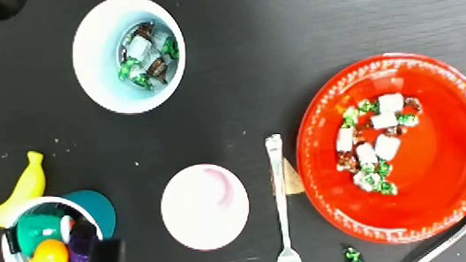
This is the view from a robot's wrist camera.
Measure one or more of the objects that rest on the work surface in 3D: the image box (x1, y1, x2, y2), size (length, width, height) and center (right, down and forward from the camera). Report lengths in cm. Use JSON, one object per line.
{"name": "pink lid", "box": [162, 164, 249, 251], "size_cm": [7.8, 6.9, 10.1], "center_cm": [-2.6, 6.9, 63.4]}

